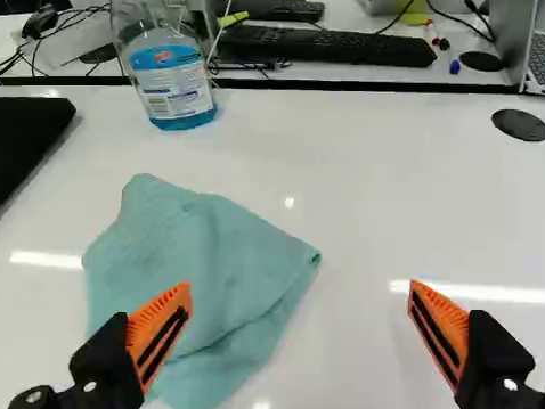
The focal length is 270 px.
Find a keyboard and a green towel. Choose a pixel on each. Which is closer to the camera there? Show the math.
Keyboard: at (246, 42), depth ≈ 54.8 cm
Green towel: at (249, 272), depth ≈ 26.5 cm
Compare the depths: 26.5 < 54.8
Closer: green towel
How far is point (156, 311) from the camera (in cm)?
14.1
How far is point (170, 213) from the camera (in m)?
0.263
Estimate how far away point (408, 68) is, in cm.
55.5
